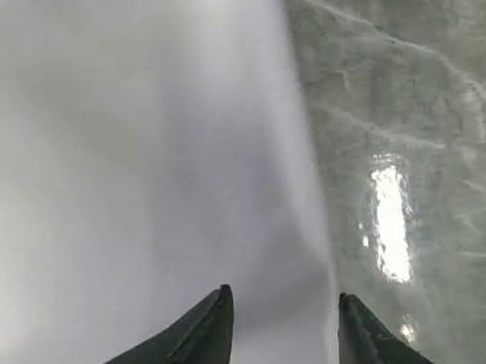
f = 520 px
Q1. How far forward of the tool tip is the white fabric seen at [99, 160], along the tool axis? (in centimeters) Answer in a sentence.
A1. The axial distance from the jaws to the white fabric seen at [99, 160] is 4.3 cm.

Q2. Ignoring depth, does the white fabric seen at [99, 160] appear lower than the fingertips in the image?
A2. No.

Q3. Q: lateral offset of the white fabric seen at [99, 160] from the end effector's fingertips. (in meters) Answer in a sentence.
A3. Taken left-right from the claw, the white fabric seen at [99, 160] is located 0.060 m left.

